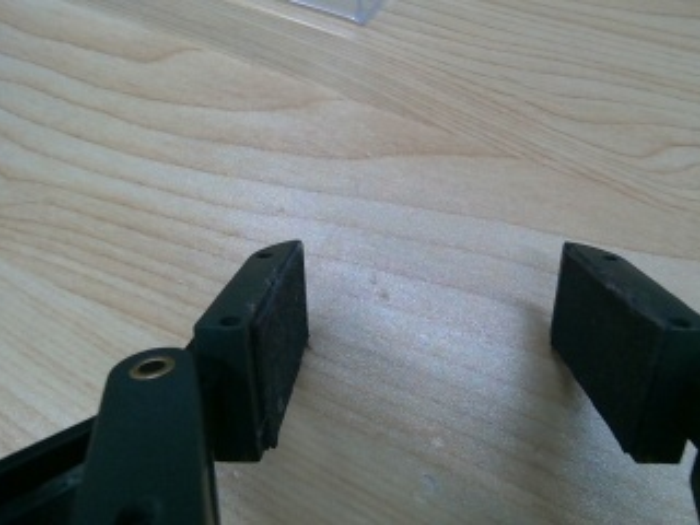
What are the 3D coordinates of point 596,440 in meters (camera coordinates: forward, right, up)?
(0.094, 0.051, -0.037)

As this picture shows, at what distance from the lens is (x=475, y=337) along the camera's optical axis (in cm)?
10.7

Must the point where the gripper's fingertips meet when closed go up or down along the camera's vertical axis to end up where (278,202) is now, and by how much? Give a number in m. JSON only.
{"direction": "up", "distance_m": 0.023}

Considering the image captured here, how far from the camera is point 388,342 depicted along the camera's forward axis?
108 millimetres

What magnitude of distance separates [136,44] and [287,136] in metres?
0.068

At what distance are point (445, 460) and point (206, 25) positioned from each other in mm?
157

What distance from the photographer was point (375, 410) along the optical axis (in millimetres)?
101

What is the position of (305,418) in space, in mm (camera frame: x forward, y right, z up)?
(102, -9, -33)

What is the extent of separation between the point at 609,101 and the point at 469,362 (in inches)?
3.74

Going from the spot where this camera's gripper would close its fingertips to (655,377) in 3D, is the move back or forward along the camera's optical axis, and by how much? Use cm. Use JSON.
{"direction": "back", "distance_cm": 4.8}

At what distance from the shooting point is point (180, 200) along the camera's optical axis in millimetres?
132

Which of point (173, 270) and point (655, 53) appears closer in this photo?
point (173, 270)

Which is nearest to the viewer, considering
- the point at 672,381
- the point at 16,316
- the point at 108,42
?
the point at 672,381

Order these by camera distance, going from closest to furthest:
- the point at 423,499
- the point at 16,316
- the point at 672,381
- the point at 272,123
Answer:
1. the point at 672,381
2. the point at 423,499
3. the point at 16,316
4. the point at 272,123

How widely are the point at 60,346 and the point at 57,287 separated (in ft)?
0.053

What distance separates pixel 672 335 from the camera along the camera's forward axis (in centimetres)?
6.1

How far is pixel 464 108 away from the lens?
0.141 m

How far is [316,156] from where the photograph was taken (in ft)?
0.447

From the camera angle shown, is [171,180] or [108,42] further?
[108,42]

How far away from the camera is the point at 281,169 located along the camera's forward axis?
0.135 metres

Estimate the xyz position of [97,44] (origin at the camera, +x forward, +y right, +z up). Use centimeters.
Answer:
(16.6, -8.4, 7.3)

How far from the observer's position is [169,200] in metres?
0.133

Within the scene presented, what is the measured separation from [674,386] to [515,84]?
11.0 cm

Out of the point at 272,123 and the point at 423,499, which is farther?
the point at 272,123

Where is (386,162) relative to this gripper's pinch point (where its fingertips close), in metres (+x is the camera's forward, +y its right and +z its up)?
(0.022, -0.009, 0.034)

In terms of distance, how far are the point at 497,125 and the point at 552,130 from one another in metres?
0.016

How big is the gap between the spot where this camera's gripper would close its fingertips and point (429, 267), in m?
0.007
